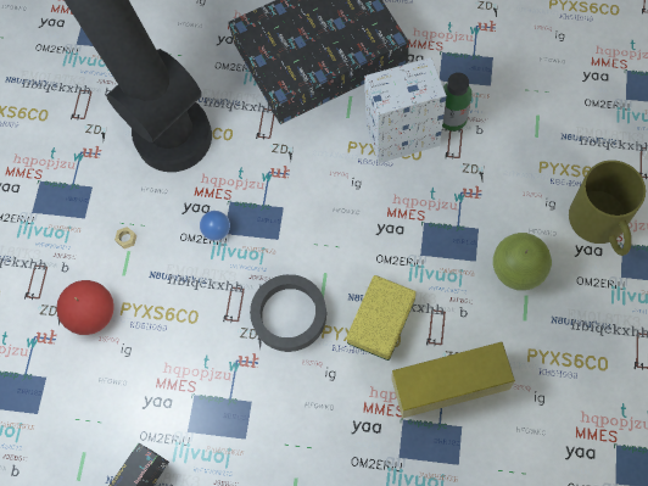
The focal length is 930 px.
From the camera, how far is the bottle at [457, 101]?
roughly 1.31m
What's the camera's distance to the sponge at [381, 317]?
roughly 1.26m
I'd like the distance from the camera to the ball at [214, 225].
roughly 1.31m
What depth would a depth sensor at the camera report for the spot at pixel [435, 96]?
roughly 1.23m
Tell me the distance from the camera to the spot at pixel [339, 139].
roughly 1.39m
